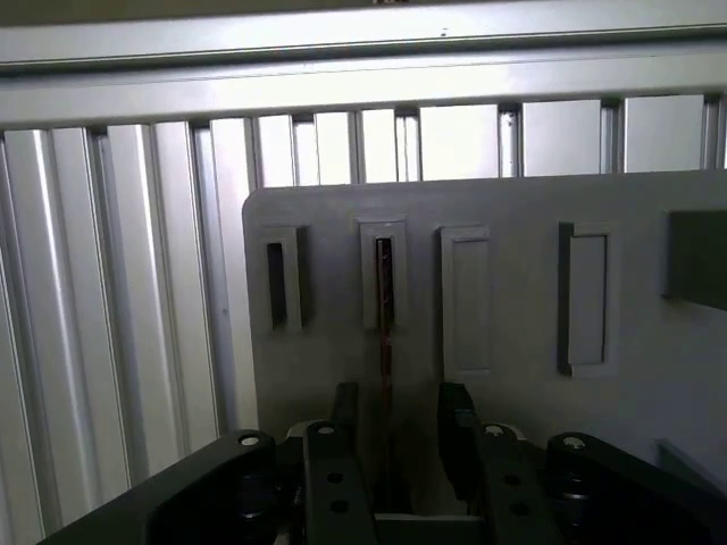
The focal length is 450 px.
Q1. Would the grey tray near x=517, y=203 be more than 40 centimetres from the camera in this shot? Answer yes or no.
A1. No.

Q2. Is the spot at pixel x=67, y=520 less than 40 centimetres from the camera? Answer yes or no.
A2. Yes.

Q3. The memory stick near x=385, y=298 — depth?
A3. About 16.1 centimetres from the camera.

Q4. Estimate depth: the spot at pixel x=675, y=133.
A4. Somewhere near 17.1 centimetres.

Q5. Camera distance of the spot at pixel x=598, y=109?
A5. About 17.0 centimetres from the camera.

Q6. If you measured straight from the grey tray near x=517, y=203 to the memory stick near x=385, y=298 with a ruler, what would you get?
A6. Straight line: 6.0 centimetres.

